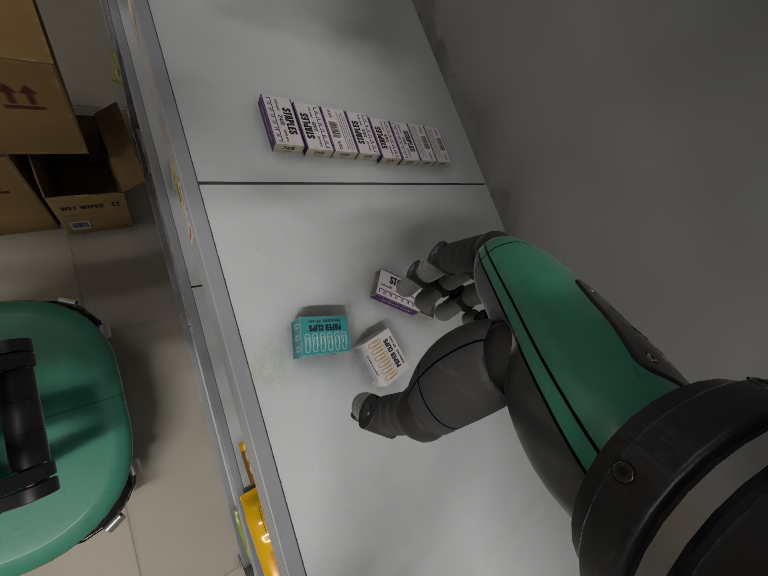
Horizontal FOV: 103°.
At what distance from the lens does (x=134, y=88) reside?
67.1 cm

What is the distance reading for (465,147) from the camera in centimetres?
60.7

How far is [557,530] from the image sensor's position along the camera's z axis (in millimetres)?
443

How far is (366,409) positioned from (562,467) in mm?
99

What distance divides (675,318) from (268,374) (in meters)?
0.583

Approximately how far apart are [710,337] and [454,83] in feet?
2.171

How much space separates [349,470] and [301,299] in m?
0.185

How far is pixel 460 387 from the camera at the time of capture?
9.7cm

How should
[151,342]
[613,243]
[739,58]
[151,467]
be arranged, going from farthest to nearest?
[151,342], [151,467], [613,243], [739,58]

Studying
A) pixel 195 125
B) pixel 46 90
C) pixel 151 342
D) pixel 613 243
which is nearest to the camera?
pixel 195 125

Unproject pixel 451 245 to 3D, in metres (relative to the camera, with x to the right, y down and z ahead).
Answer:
(0.036, -0.023, 0.165)

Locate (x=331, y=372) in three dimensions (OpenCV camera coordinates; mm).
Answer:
(-57, 92, 334)

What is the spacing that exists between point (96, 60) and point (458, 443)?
172.0cm

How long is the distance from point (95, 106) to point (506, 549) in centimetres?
167.9

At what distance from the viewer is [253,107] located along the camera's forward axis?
379 mm

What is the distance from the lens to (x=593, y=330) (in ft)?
0.258

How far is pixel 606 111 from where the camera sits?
1.594 ft

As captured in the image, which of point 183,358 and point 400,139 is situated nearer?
point 400,139

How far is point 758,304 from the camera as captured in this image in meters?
0.401

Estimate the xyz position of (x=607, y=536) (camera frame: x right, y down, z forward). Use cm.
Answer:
(3.8, 4.2, 5.2)

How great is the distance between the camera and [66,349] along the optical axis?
0.689m

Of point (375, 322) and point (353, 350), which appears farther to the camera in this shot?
point (375, 322)

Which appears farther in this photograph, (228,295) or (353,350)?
(353,350)
